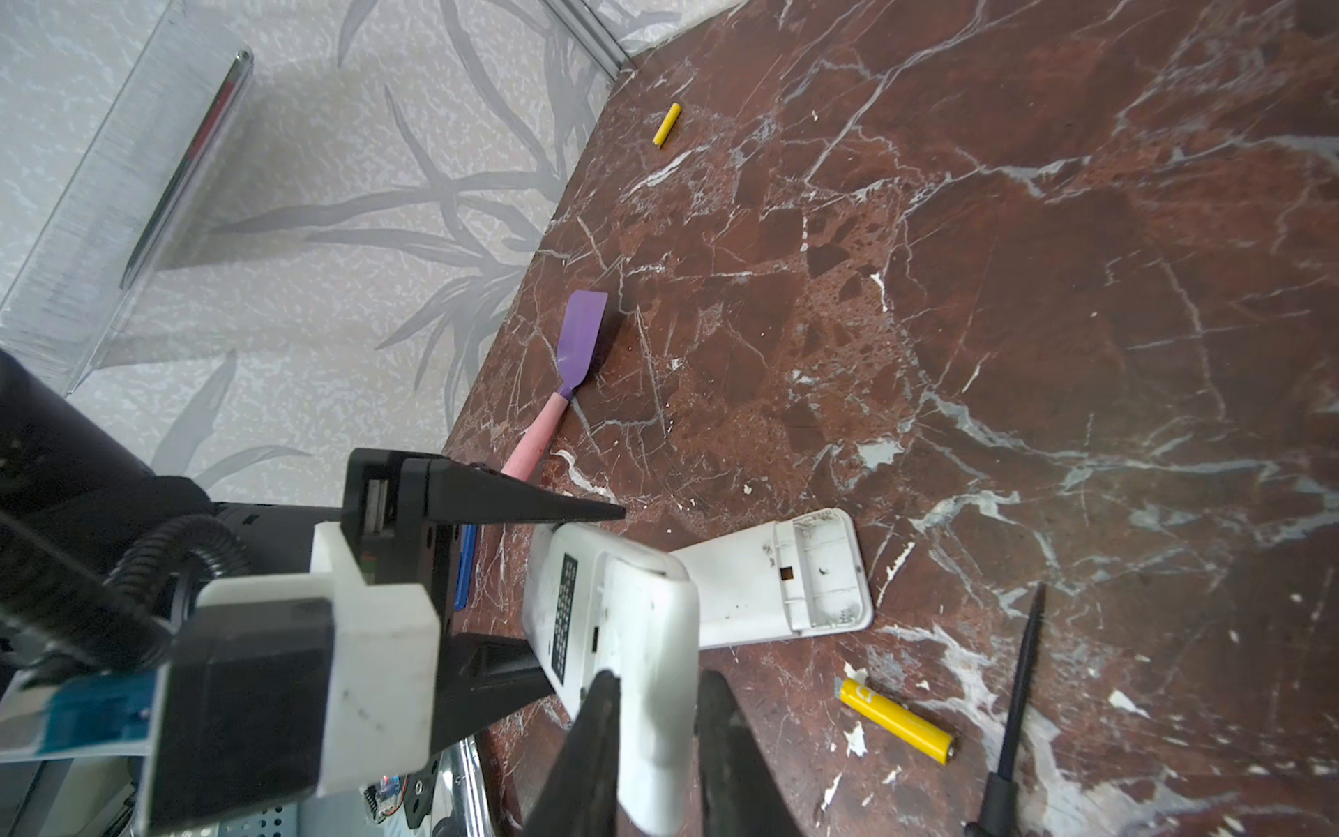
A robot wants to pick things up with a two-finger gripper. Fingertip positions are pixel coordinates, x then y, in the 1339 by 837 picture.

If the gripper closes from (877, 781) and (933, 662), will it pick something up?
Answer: Yes

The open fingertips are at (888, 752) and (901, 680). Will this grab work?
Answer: Yes

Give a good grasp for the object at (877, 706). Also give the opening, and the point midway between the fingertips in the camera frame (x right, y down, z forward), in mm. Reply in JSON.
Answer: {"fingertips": [[886, 757], [908, 676]], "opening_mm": 32, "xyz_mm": [103, 116, 198]}

